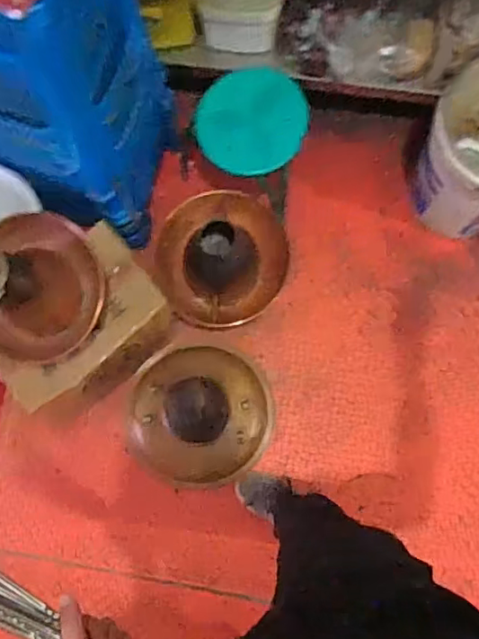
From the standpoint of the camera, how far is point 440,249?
1676 millimetres

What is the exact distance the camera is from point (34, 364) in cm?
126.3

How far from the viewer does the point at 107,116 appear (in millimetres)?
1243

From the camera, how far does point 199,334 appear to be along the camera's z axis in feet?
5.122

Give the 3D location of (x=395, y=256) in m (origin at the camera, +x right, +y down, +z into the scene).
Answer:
(0.443, -0.164, 1.687)

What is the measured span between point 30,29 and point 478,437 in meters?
1.394

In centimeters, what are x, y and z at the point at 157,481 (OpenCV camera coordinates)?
(-22.2, 44.0, 143.4)

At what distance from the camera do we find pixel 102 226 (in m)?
1.364

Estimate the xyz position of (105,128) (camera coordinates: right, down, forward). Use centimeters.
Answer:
(-28.9, -39.3, 124.9)

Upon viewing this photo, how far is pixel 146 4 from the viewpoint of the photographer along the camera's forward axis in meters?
1.478

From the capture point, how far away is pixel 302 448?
5.024ft

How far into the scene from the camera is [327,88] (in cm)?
157.7

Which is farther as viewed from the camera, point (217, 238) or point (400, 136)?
point (400, 136)

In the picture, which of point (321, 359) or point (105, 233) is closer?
point (105, 233)

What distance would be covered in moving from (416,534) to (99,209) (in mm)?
1189

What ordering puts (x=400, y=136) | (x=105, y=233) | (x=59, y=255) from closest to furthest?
(x=59, y=255) < (x=105, y=233) < (x=400, y=136)

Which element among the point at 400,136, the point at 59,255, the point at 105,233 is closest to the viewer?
the point at 59,255

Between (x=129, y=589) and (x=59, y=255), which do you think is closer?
(x=59, y=255)

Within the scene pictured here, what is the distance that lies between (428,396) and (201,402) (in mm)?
729

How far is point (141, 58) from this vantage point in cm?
133.1

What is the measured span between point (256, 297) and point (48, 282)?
55.4 centimetres

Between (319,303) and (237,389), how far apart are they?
0.429 metres

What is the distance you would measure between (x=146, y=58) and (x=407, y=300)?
0.925m
